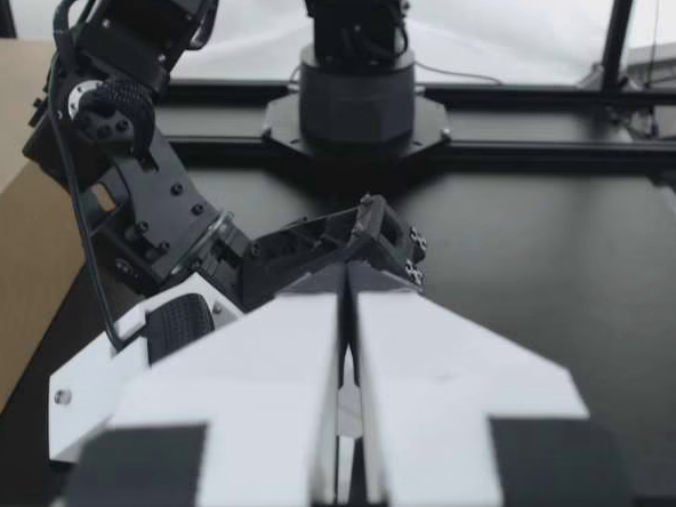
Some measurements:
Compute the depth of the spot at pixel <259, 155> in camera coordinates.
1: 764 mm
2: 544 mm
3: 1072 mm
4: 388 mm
1
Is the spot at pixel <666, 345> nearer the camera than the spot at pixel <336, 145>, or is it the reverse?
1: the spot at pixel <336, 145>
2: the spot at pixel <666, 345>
2
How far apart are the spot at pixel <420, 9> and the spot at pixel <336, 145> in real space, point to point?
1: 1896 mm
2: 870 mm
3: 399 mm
3
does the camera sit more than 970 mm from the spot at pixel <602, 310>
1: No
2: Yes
1
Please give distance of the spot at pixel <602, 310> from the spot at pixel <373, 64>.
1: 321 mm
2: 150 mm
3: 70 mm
1
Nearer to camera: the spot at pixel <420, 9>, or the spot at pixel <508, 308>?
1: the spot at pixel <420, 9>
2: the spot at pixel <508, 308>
2
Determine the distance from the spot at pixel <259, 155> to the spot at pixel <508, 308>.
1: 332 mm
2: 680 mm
1
